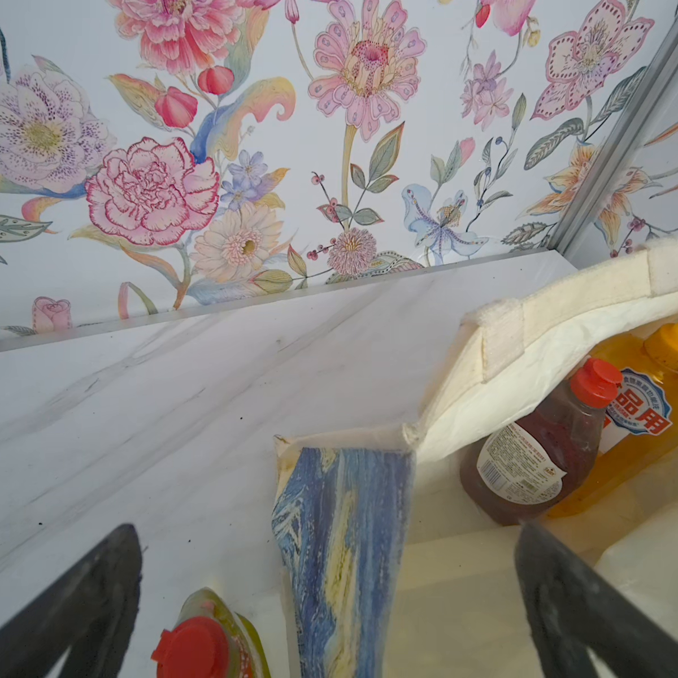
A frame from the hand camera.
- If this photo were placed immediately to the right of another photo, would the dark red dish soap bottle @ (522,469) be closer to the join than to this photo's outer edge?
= no
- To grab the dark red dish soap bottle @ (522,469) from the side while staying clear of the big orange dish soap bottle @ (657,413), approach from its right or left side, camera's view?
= left
